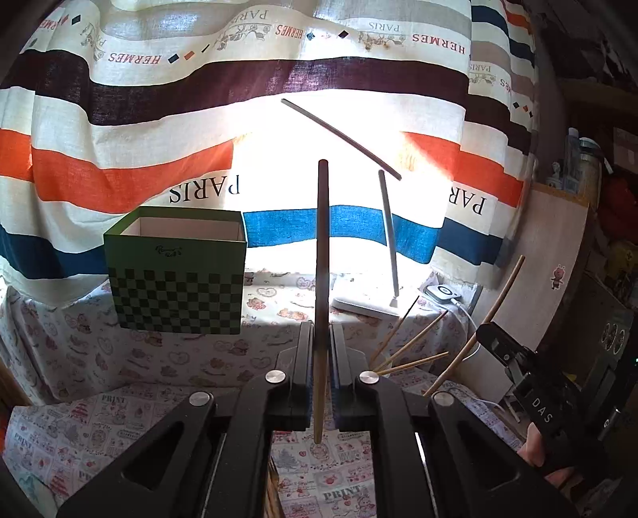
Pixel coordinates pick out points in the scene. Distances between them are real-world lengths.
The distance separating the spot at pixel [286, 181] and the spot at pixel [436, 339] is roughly 45.4 centimetres.
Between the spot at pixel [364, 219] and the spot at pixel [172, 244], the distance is 32.2 centimetres.
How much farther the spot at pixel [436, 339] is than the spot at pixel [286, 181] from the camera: 10.2 centimetres.
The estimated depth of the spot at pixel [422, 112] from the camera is 29.2 centimetres.
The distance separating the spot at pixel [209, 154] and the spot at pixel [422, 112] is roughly 32.2 centimetres.
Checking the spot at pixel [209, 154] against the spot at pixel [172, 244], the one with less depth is the spot at pixel [172, 244].
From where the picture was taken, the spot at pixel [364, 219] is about 43.3 centimetres away.
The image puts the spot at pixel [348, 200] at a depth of 42.0 centimetres.
